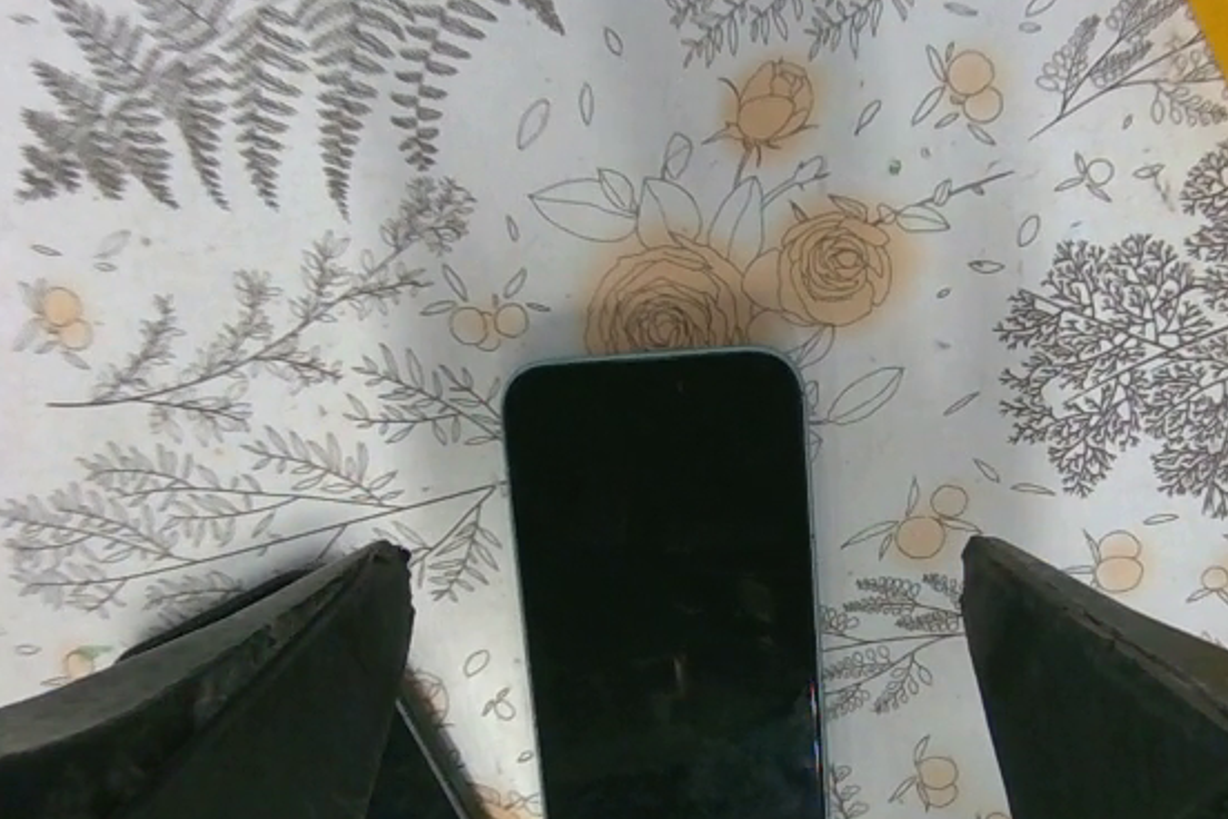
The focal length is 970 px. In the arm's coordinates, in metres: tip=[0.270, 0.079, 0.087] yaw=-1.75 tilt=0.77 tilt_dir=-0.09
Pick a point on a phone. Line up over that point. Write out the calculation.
Phone: pixel (650, 439)
Going straight down, the gripper lands at: (715, 487)
Gap right in the picture ≈ -0.014 m
Gap up in the picture ≈ 0.012 m
Picture right, in the arm's axes = (cos(yaw), sin(yaw)) = (cos(-1.75), sin(-1.75)) = (-0.178, -0.984)
Picture up, in the arm's axes = (-sin(yaw), cos(yaw)) = (0.984, -0.178)
Move = gap right × picture right + gap up × picture up = -0.014 × (-0.178, -0.984) + 0.012 × (0.984, -0.178) = (0.014, 0.012) m
Goal = tip + move = (0.270, 0.079) + (0.014, 0.012) = (0.284, 0.091) m
Distance to move = √(0.014² + 0.012²) = 0.018 m
Lined up before moving (within 0.02 m)? 0.018 < 0.02, so yes
